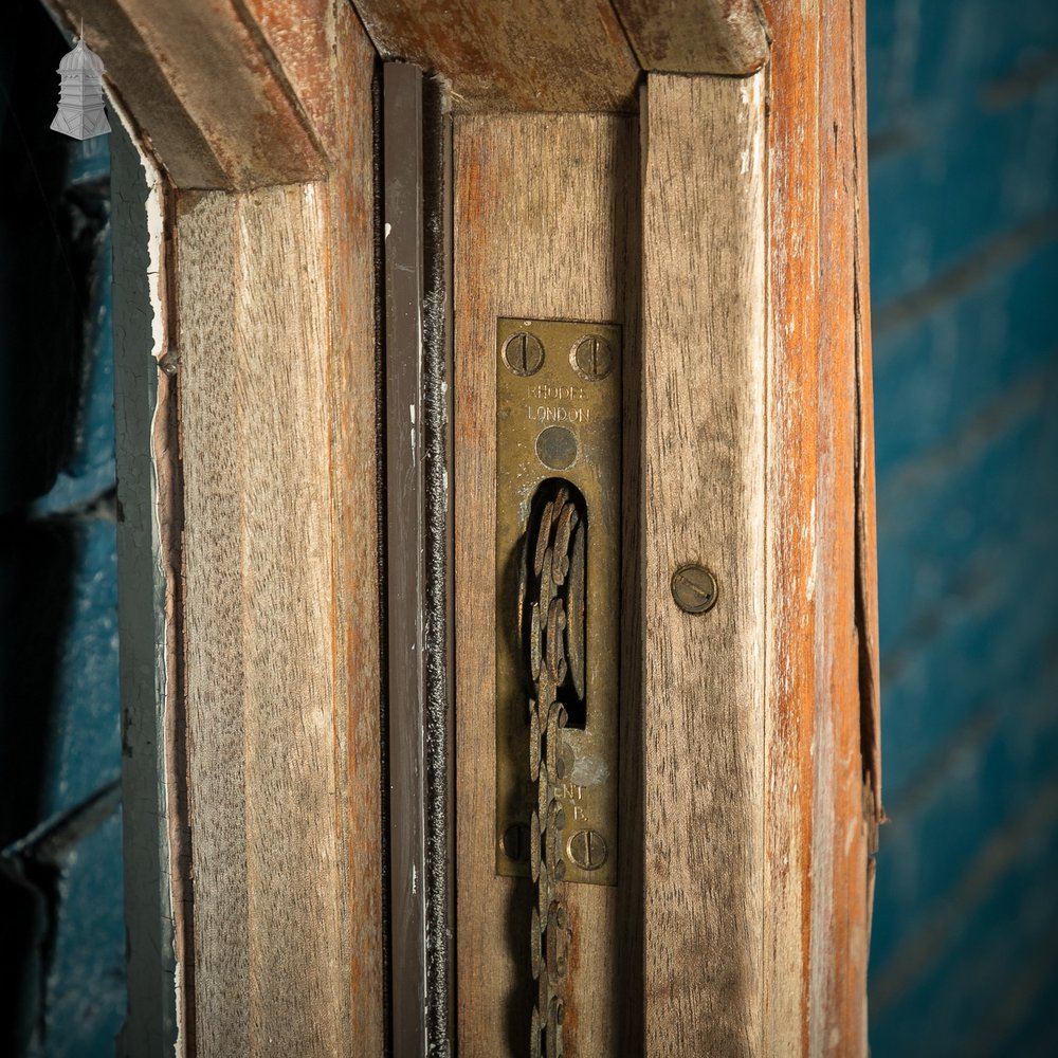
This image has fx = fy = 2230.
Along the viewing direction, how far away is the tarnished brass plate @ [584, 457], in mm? 553 mm
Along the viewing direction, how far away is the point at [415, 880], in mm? 563 mm
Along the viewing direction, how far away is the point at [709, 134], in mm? 512 mm
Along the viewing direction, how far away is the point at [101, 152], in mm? 574 mm
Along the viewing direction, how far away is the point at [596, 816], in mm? 564 mm
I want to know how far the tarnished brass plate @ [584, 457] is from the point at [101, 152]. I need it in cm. 14.9 cm
